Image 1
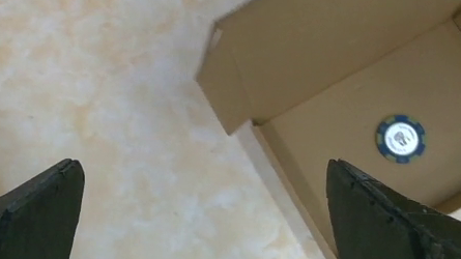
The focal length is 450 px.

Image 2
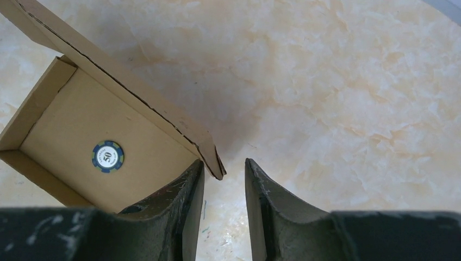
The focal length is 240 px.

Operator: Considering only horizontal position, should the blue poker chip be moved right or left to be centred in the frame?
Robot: right
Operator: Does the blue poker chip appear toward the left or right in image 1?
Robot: right
